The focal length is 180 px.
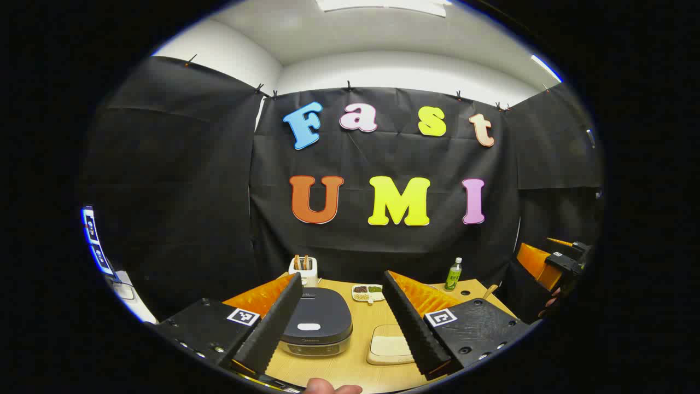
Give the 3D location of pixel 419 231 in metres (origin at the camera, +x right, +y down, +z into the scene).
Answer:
(0.375, 0.191, 0.864)

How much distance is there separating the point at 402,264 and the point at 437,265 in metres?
0.20

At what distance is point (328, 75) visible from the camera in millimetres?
1071

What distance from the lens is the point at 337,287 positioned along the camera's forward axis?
0.75 metres

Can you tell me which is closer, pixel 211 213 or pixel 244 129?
pixel 211 213

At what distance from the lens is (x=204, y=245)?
0.66 meters

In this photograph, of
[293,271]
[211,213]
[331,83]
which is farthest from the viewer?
[331,83]

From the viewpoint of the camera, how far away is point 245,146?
0.87 metres

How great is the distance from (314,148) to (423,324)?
992mm

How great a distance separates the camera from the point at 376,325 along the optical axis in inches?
17.60

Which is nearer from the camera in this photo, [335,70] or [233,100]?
[233,100]

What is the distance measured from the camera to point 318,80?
3.509 feet

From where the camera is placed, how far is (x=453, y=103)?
84.1 centimetres

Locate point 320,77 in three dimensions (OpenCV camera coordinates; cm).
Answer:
(-23.6, -111.6, 107.3)

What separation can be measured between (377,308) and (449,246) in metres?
0.54

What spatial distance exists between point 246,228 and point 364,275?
29.25 inches

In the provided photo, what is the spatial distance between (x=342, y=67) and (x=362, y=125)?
0.83 metres

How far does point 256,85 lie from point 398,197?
1386mm

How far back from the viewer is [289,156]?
94.8 cm

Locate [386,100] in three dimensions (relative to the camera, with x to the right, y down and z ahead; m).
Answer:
(0.228, -0.693, 0.898)

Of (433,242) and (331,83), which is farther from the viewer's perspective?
(331,83)

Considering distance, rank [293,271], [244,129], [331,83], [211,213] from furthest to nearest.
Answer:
[331,83], [244,129], [211,213], [293,271]

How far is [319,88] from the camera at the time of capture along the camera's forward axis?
1.05 meters
